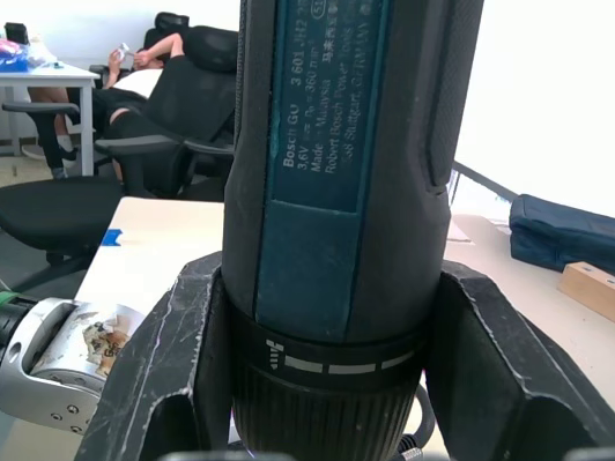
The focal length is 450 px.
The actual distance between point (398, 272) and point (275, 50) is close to 36 millimetres.
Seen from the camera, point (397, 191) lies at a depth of 62 millimetres.
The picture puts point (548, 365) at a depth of 61 millimetres.
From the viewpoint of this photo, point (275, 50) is 60 millimetres away.
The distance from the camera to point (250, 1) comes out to 61 millimetres.
